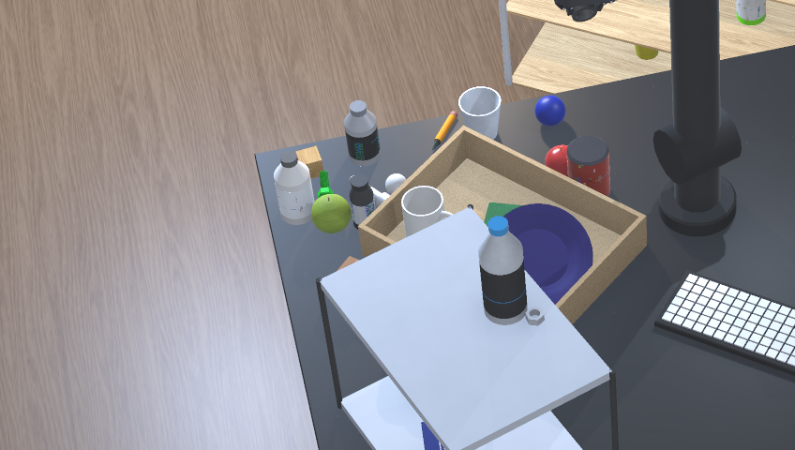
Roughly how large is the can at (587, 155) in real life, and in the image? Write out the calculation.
True size ~ 8.9 cm
Endpoints: (587, 136), (589, 186)
Apparent size = sqrt((589 - 587)**2 + (186 - 136)**2) = 50 px
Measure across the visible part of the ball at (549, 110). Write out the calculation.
True size ~ 5.4 cm
Endpoints: (536, 117), (563, 104)
Apparent size = sqrt((563 - 536)**2 + (117 - 104)**2) = 30 px
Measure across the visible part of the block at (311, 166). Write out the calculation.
True size ~ 5.4 cm
Endpoints: (306, 148), (315, 177)
Apparent size = sqrt((315 - 306)**2 + (177 - 148)**2) = 30 px
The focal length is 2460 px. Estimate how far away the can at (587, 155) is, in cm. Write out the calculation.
Depth = focal length * true size / apparent size = 2460 * 8.9 / 50 = 437.9 cm
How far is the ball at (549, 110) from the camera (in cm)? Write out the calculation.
Depth = focal length * true size / apparent size = 2460 * 5.4 / 30 = 442.8 cm
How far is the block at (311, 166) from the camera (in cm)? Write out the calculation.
Depth = focal length * true size / apparent size = 2460 * 5.4 / 30 = 442.8 cm
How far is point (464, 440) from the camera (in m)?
3.639
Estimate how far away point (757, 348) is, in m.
4.096
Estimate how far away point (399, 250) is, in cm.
391.0
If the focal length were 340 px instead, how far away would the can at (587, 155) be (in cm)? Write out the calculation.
Depth = focal length * true size / apparent size = 340 * 8.9 / 50 = 60.5 cm
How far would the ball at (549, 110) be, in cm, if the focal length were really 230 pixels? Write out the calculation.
Depth = focal length * true size / apparent size = 230 * 5.4 / 30 = 41.4 cm
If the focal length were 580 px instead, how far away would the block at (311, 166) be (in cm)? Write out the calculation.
Depth = focal length * true size / apparent size = 580 * 5.4 / 30 = 104.4 cm
